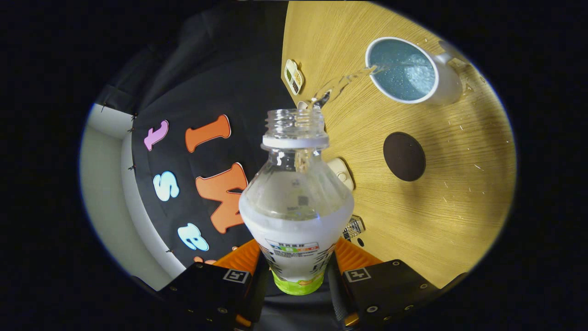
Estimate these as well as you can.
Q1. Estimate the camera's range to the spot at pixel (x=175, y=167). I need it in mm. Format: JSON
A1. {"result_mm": 653}

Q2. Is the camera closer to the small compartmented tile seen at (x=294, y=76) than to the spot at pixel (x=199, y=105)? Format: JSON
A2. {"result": true}

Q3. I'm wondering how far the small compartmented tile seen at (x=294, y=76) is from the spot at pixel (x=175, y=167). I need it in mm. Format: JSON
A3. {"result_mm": 814}

